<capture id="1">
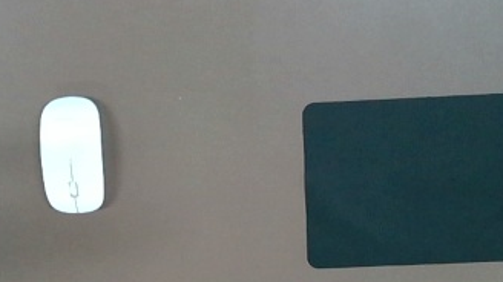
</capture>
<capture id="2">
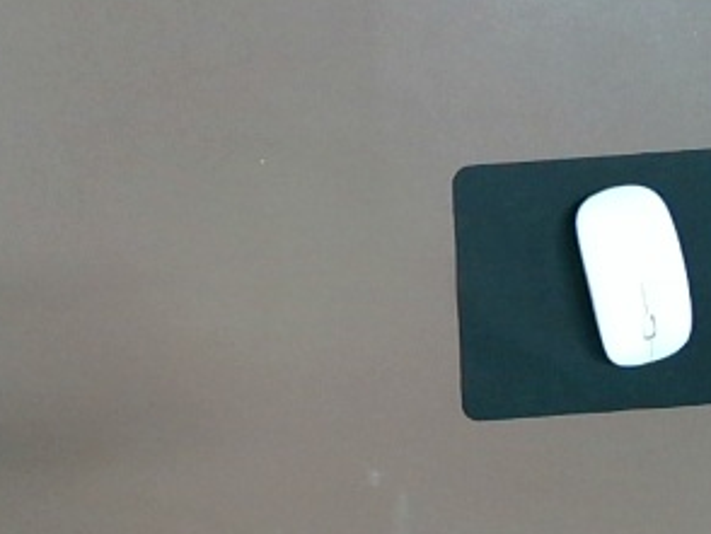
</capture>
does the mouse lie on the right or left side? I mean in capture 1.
left

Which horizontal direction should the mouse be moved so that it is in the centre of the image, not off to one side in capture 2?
left

